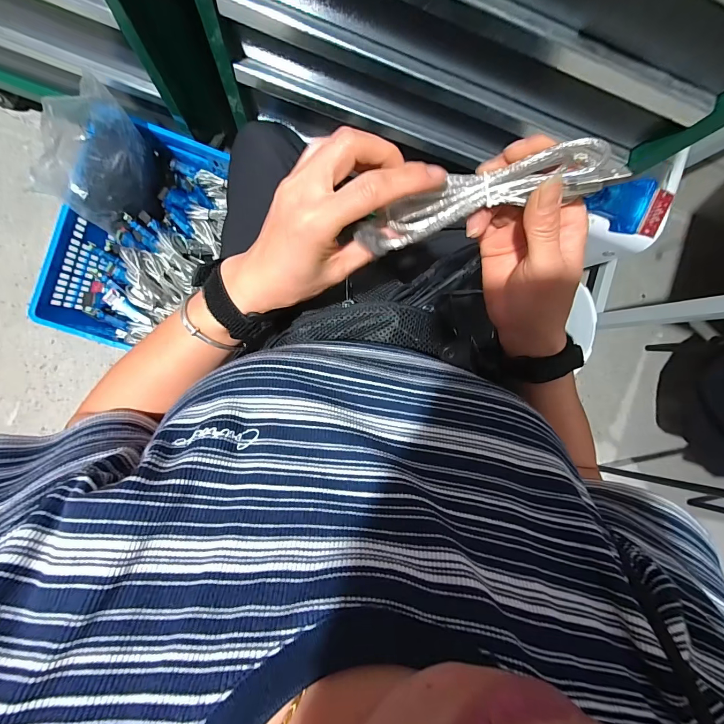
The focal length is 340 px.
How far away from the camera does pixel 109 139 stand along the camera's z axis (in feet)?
2.079

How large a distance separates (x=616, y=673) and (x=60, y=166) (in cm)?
94.1

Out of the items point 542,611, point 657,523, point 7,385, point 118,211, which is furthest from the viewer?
point 7,385

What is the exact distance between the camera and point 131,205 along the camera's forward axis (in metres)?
0.734

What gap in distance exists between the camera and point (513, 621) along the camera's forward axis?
154 mm

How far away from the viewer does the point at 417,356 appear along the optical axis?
0.284m

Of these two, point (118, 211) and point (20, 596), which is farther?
point (118, 211)

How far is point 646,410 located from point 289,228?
1.427 m

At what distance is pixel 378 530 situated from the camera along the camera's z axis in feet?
0.564

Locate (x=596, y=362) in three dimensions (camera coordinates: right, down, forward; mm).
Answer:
(799, 1, 1159)

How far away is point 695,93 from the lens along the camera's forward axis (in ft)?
1.271

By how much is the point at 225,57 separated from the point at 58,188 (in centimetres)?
38.9

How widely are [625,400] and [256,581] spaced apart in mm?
1383

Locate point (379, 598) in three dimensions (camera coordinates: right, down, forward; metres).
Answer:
(0.008, 0.100, 0.144)

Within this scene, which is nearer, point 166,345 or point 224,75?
point 166,345

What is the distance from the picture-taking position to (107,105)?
0.624 m

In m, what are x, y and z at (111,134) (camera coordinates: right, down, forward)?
(-0.467, -0.424, 0.633)

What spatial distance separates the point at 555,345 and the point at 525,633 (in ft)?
0.627

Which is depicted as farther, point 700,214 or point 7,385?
point 700,214

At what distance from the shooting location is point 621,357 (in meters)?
1.156

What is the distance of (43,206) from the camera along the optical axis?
945 mm

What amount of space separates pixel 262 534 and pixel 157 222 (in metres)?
0.848

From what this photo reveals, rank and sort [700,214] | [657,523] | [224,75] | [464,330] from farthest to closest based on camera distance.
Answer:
[700,214], [224,75], [464,330], [657,523]
